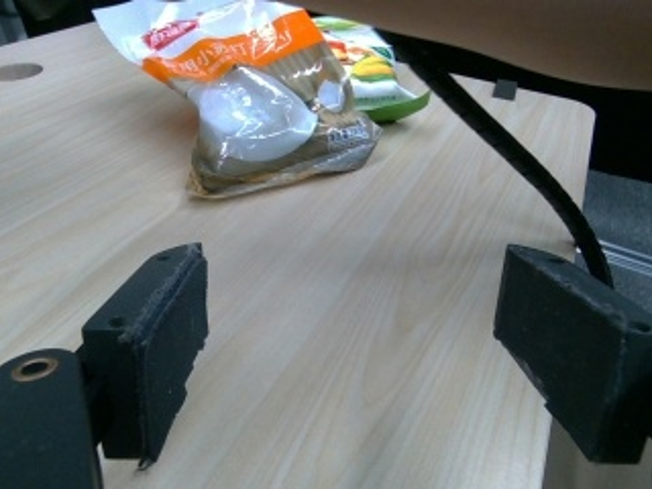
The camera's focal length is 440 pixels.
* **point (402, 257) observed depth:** 25.2 centimeters.
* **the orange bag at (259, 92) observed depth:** 31.2 centimeters.
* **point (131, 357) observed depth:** 6.7 centimeters.
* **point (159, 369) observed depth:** 7.4 centimeters.
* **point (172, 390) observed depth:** 8.0 centimeters.
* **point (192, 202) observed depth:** 27.8 centimeters.
